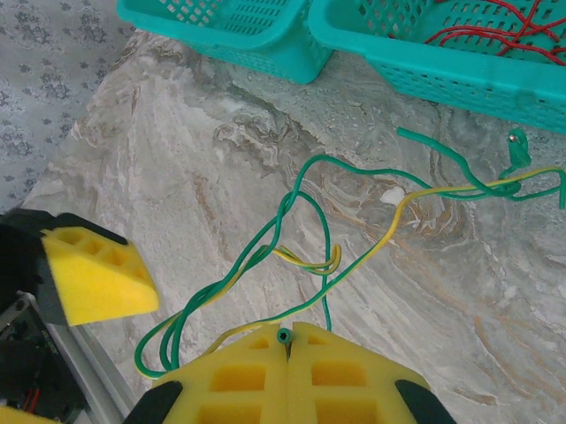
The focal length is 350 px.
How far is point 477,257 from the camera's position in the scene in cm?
24.3

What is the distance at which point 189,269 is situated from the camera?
1.175 feet

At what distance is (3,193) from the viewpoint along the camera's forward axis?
58.5cm

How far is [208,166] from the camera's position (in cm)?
39.2

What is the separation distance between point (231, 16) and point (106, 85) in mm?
245

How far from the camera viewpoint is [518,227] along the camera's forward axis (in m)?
0.237

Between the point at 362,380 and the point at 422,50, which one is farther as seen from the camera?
the point at 422,50

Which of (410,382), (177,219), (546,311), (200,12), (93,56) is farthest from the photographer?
(93,56)

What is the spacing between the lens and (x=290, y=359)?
73mm

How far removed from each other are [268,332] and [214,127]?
0.355 m

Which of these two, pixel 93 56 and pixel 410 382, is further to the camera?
pixel 93 56

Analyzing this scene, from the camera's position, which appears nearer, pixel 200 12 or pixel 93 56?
pixel 200 12

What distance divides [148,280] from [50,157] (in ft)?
1.894

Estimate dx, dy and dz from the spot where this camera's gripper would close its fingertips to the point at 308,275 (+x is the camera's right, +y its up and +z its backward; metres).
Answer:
(0.020, -0.019, -0.204)

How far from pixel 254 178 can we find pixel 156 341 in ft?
0.636

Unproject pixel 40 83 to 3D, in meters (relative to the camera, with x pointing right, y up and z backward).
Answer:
(-0.396, 0.210, -0.555)

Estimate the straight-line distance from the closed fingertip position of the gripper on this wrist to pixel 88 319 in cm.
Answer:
14.4

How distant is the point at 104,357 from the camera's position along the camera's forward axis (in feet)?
1.232

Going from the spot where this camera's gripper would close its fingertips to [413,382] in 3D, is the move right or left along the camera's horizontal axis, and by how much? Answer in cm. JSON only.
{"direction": "right", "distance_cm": 2.3}

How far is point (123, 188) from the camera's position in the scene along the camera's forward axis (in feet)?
1.478

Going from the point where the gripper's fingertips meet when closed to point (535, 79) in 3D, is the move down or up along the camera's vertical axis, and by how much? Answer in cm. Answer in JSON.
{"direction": "up", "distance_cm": 9.9}

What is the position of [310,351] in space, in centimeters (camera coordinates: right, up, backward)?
(0.6, -3.1, -7.6)

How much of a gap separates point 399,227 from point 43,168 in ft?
2.066

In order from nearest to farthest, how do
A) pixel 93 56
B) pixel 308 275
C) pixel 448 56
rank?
pixel 448 56, pixel 308 275, pixel 93 56

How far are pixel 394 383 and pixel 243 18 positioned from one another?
0.474 meters

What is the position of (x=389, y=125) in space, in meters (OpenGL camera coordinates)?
(0.093, 0.077, -0.305)

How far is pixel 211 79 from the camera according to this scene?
1.430 feet
